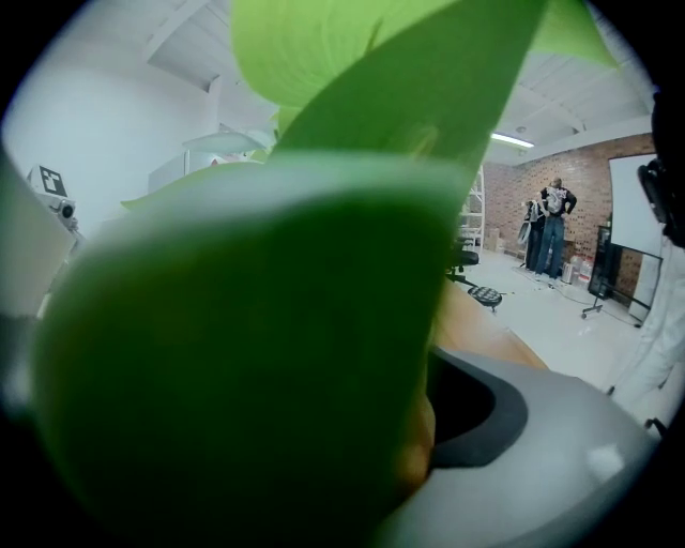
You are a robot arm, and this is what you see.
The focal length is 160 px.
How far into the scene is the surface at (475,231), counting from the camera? I'd estimate 2.519m.
